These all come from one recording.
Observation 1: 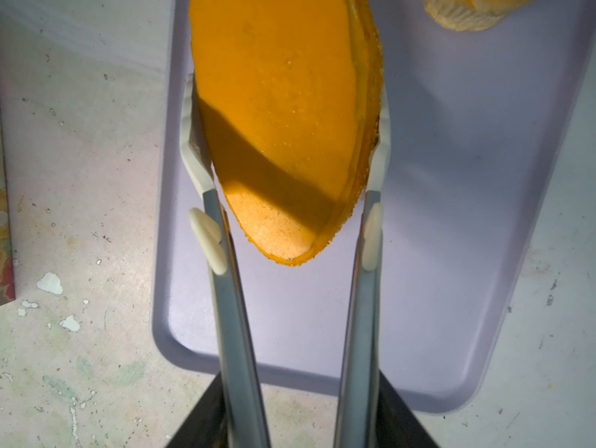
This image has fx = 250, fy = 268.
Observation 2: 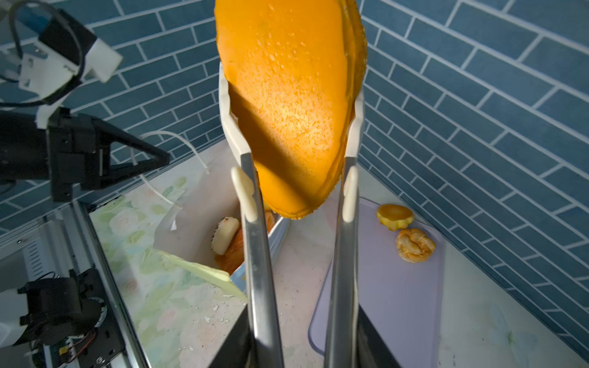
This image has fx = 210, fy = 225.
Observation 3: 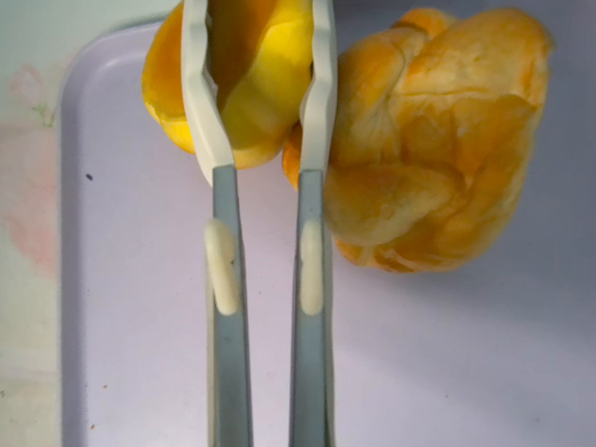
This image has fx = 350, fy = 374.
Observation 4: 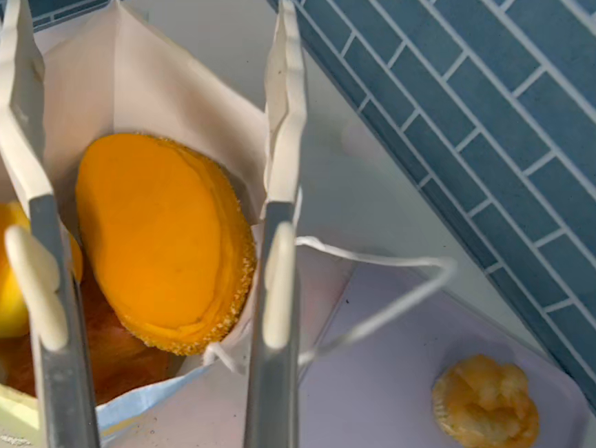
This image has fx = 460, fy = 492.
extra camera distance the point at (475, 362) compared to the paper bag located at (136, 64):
25 cm.
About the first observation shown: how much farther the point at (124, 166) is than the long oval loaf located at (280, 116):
9 cm.
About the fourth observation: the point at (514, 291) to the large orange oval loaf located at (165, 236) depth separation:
38 cm.
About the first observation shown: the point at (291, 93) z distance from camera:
10 cm.
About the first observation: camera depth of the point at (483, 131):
19 cm.
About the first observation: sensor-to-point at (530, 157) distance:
19 cm.
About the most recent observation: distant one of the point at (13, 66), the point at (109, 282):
The point at (109, 282).
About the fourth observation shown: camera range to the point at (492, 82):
55 cm.
